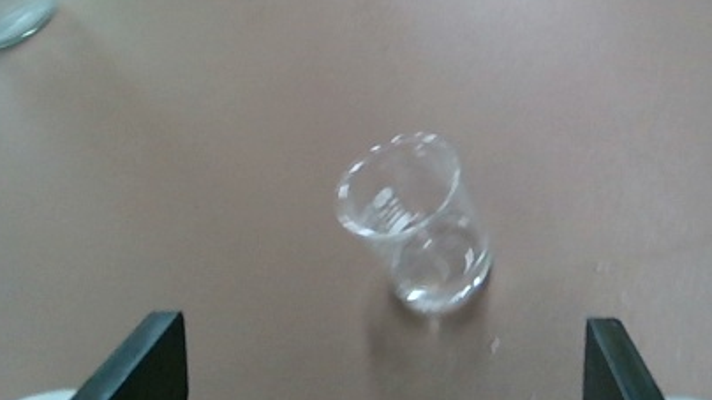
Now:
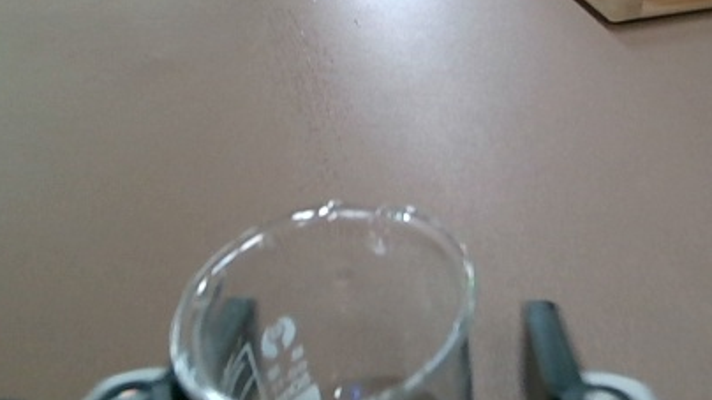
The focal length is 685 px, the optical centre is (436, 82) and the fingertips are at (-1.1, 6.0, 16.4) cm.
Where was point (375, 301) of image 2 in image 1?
[422, 175]
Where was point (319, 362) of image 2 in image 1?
[404, 204]
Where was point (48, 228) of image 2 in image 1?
[241, 145]
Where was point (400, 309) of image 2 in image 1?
[432, 177]
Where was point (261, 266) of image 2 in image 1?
[368, 170]
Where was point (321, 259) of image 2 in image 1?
[396, 161]
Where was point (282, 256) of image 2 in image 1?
[378, 163]
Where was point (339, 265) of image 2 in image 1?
[403, 162]
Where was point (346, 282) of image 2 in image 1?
[408, 169]
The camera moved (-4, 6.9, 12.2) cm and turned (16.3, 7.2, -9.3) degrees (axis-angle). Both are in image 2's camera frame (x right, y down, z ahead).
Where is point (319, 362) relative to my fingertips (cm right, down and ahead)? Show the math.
Match in image 1: (404, 204)
Lens distortion: small
With the camera's turn undone = (404, 204) rotated by (-16.3, -7.2, 9.3) degrees = (270, 410)
Shift in x = 270 - 319 = -49 px
Pixels from centre = 270 - 436 = -166 px
Depth = (focal length · move right - pixels from centre · move ahead) / shift = (685 · (-4) - (-166) · 12.2) / (-49) = (-2740 - (-2025.2)) / (-49) = -714.8 / (-49) = 14.6 cm
Right of the camera = (x - centre x) · depth / focal length = (319 - 436) · 14.6 / 685 = -2.5 cm
Down from the camera = (y - centre y) · depth / focal length = (362 - 82) · 14.6 / 685 = 6.0 cm
From the fingertips = (right, down, depth) - fingertips = (-2.5, 6.0, 14.6) - (-1.1, 6.0, 16.4) = (-1.4, 0.0, -1.8) cm
Between the fingers? yes
